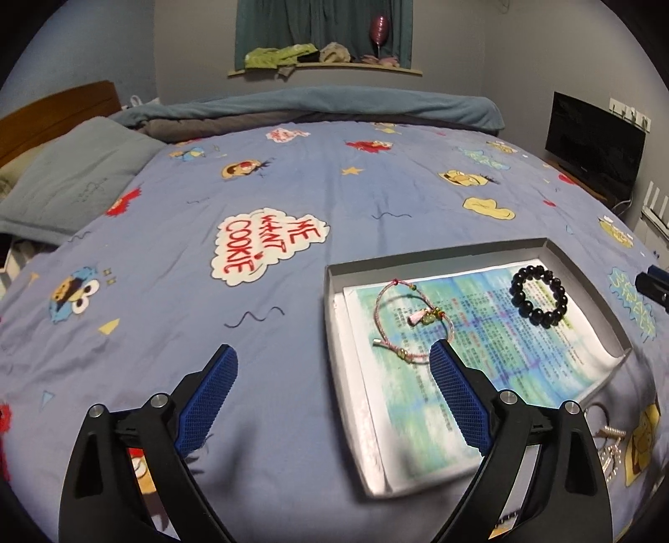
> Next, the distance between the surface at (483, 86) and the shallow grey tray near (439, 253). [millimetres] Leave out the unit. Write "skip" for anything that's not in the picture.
2634
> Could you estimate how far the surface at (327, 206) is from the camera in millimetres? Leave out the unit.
378
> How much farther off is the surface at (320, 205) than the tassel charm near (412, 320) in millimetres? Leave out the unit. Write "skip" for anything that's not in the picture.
166
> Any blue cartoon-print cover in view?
yes
